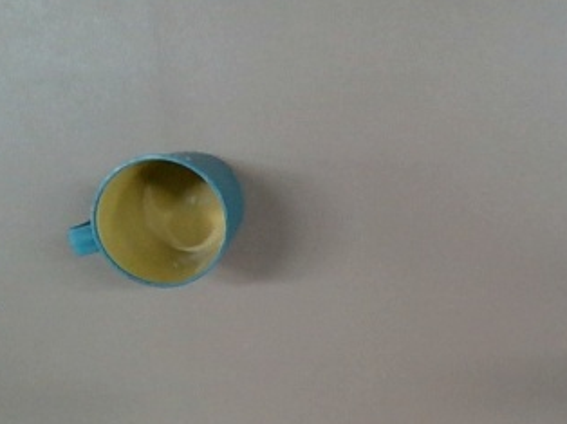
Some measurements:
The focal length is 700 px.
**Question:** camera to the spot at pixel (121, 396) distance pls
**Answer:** ~55.9 cm

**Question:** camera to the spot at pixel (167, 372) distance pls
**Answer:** ~55.3 cm

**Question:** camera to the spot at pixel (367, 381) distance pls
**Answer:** ~53.6 cm

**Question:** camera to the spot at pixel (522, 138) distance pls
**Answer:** ~49.8 cm

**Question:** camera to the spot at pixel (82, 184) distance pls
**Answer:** ~53.8 cm

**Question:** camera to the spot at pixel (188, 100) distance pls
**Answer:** ~52.1 cm

